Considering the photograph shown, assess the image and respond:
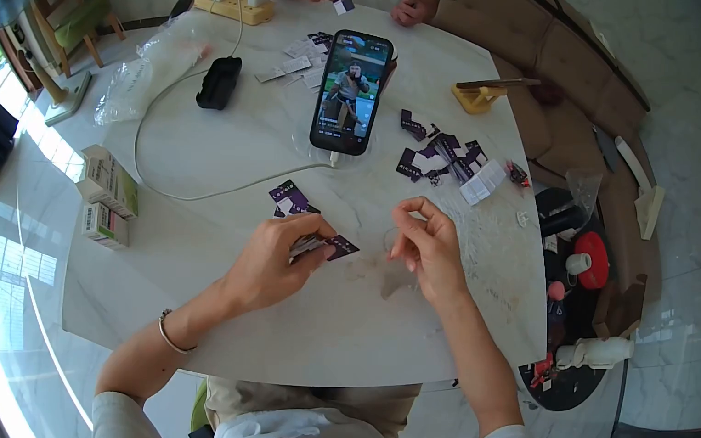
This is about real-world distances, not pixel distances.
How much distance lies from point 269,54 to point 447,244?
442 millimetres

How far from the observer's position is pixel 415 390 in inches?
20.95

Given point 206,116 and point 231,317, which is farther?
point 206,116

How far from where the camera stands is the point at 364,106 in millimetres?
353

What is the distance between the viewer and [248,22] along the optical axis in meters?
0.449

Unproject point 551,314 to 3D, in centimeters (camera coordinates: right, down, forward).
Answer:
(63.3, 29.5, 68.1)

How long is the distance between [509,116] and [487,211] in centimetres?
30.8

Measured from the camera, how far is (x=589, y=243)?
98.3 cm

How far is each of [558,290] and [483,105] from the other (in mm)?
664

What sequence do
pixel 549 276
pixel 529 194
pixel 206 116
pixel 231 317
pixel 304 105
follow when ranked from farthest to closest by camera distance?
pixel 549 276
pixel 529 194
pixel 304 105
pixel 206 116
pixel 231 317

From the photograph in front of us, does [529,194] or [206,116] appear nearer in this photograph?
[206,116]

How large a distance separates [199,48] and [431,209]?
472 mm

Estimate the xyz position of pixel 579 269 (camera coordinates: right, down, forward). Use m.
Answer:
(0.906, 0.189, 0.830)

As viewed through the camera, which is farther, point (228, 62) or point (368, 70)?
point (228, 62)

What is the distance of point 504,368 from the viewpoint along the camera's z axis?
11.92 inches

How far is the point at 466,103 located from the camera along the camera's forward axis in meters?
0.502

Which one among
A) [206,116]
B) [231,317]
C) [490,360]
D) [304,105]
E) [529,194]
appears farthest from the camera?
[529,194]

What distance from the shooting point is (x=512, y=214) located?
450 millimetres

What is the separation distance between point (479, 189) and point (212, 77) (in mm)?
470

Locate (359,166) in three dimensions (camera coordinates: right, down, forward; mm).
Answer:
(13, -76, 402)

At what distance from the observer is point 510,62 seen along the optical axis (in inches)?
56.44

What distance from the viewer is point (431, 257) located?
284mm

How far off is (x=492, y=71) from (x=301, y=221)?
69.9 centimetres
